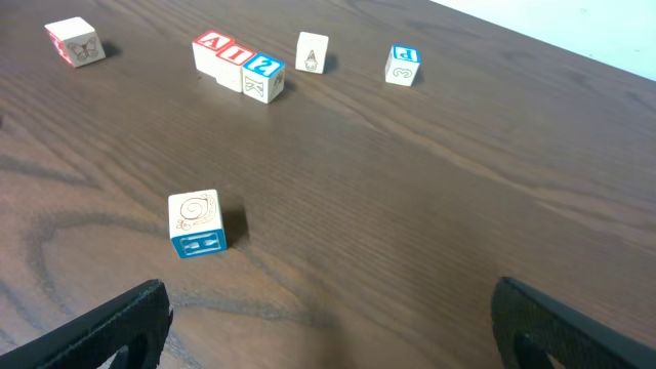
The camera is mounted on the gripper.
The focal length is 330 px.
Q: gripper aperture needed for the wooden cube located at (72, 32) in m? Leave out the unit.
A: 0.036
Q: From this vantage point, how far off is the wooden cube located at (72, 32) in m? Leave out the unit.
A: 0.298
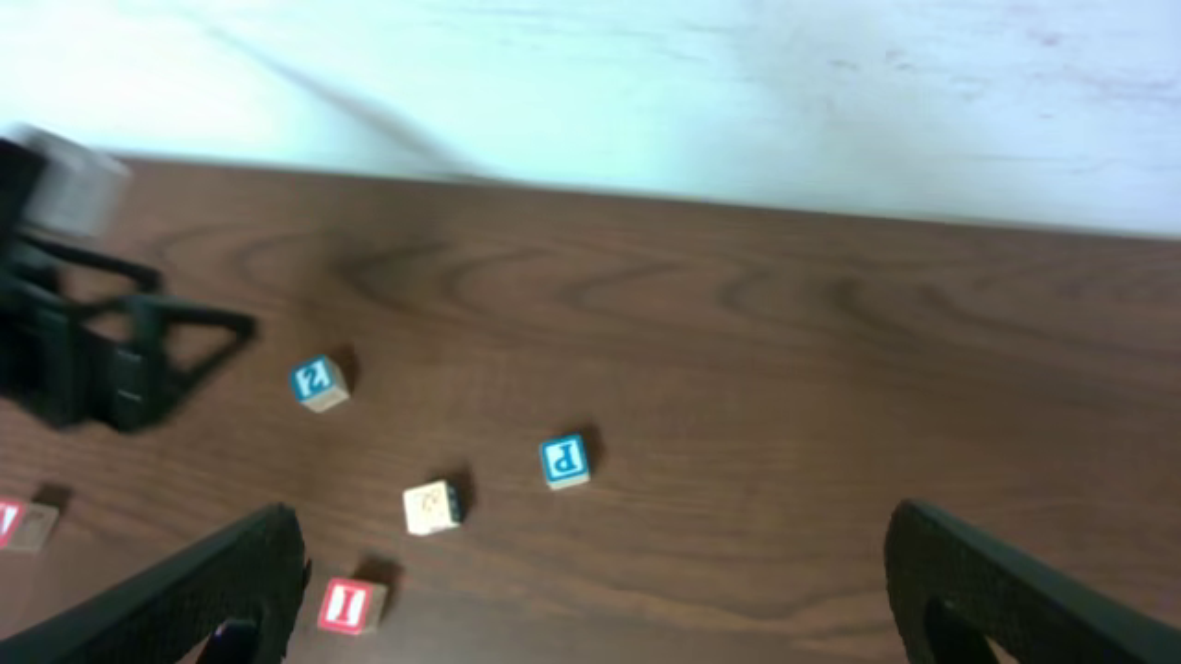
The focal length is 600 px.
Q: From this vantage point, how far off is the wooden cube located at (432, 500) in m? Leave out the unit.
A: 0.423
